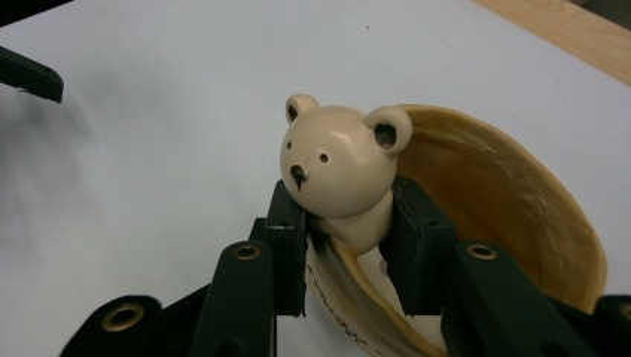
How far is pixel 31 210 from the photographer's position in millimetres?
206

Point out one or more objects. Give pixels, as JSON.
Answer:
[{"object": "wooden bowl", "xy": [512, 201]}]

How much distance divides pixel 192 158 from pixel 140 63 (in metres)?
0.12

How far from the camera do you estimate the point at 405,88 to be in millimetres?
241

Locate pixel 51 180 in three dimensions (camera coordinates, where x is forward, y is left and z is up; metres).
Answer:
(0.217, 0.178, -0.002)

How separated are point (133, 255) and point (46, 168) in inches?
3.96

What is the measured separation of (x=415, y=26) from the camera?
0.903ft

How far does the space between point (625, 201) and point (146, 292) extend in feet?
0.92

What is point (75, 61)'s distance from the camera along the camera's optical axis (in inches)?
10.87

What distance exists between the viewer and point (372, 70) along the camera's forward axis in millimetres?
252

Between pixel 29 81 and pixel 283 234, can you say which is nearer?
pixel 283 234

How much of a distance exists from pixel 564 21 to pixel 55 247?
0.44 meters

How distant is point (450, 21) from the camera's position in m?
0.28

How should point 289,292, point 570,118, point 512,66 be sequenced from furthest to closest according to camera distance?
point 512,66 > point 570,118 > point 289,292

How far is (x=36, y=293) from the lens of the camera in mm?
179

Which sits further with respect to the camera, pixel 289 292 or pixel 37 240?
pixel 37 240

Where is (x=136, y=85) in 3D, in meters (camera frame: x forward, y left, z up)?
(0.258, 0.144, 0.074)

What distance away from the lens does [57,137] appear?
0.773 ft
